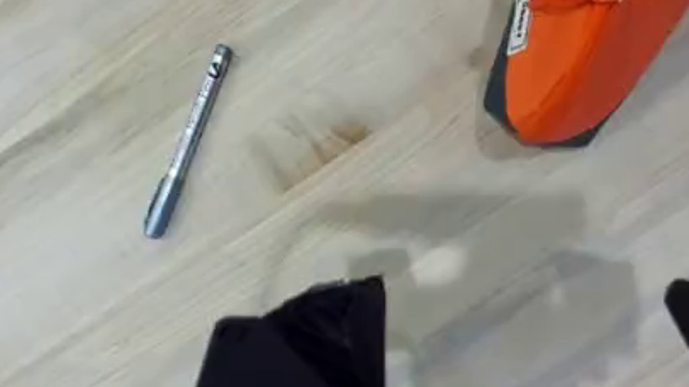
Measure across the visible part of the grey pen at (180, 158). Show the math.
Real size: about 14.1 cm
Opposite edges: (150, 236), (224, 46)
Size in the image = sqrt((224 - 150)^2 + (236 - 46)^2) = 204 px
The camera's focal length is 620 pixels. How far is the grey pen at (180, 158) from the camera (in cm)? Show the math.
Distance = focal length * real size / size in the image = 620 * 14.1 / 204 = 42.9 cm
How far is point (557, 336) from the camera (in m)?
0.421
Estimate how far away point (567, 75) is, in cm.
34.7
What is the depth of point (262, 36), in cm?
43.3
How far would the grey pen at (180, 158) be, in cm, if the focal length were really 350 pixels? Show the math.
Distance = focal length * real size / size in the image = 350 * 14.1 / 204 = 24.2 cm
